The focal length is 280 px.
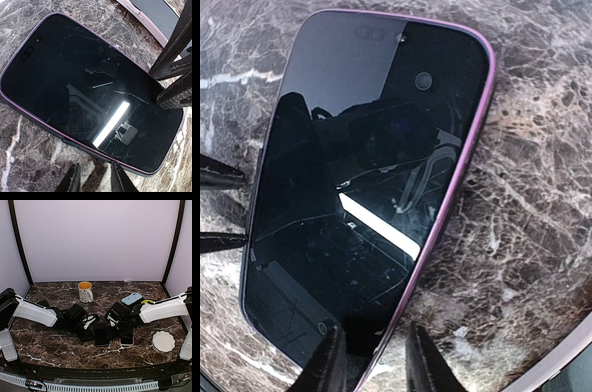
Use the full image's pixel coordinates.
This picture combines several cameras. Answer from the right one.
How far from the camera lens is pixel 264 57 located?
0.110 m

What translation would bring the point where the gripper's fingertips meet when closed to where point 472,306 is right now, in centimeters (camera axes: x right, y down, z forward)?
(3.6, -1.0, 0.6)

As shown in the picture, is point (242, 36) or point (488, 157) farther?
point (242, 36)

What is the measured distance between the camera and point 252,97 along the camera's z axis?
0.114 metres

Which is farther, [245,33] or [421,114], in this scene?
[245,33]

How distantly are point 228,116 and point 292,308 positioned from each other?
0.323ft

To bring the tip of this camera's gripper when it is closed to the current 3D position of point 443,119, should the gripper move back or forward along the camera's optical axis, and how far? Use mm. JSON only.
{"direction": "back", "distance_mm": 20}

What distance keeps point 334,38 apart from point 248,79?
0.199 feet

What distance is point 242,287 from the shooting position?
0.379ft

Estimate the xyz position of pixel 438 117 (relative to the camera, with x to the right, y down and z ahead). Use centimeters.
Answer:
(1.2, -2.1, 7.4)

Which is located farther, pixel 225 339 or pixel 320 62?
pixel 225 339

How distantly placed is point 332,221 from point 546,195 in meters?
0.073

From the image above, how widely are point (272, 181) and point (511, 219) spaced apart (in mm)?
88

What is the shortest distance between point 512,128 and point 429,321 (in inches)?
3.11

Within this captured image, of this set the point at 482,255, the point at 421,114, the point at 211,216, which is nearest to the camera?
the point at 421,114

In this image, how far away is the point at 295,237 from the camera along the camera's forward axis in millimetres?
98

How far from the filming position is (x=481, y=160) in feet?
0.302

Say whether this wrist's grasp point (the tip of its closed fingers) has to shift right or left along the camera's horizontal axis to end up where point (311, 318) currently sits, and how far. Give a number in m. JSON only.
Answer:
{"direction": "left", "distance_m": 0.027}

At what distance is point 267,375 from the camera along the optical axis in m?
0.140

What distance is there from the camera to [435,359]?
0.230 feet

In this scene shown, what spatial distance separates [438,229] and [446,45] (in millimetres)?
52

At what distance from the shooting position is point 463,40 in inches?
2.65

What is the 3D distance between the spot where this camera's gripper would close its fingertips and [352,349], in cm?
1.1

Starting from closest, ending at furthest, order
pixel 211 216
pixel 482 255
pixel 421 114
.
pixel 421 114 < pixel 482 255 < pixel 211 216

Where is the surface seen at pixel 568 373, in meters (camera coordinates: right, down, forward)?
(0.069, 0.068, 0.080)

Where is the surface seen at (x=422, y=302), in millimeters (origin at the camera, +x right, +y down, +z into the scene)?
(11, 42, 104)

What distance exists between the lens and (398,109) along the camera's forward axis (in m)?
0.078
